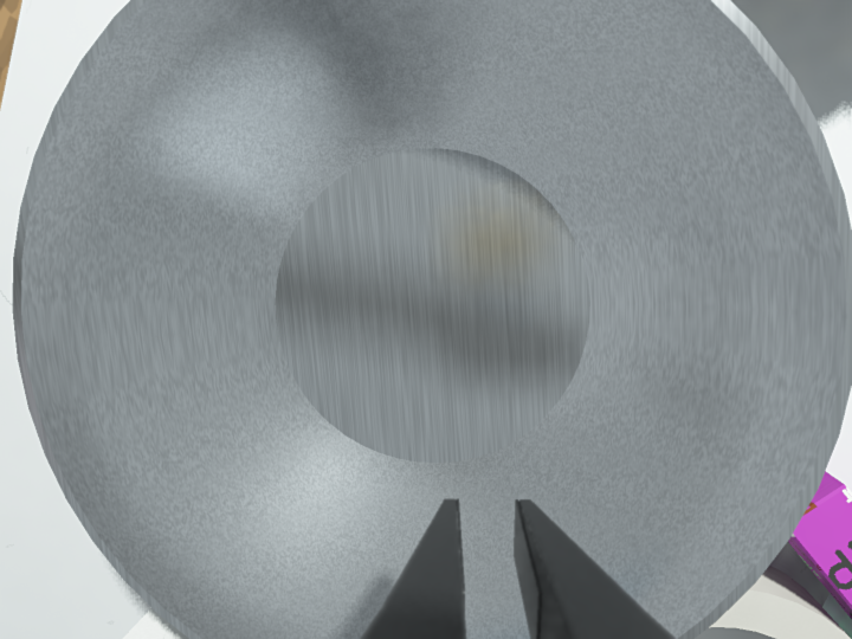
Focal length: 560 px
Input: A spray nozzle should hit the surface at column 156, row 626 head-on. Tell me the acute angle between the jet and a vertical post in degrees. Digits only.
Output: 90
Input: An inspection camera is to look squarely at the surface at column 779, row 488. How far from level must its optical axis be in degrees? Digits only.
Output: 20
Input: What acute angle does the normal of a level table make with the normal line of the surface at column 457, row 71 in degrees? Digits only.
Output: 49
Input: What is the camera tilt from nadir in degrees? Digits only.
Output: 10
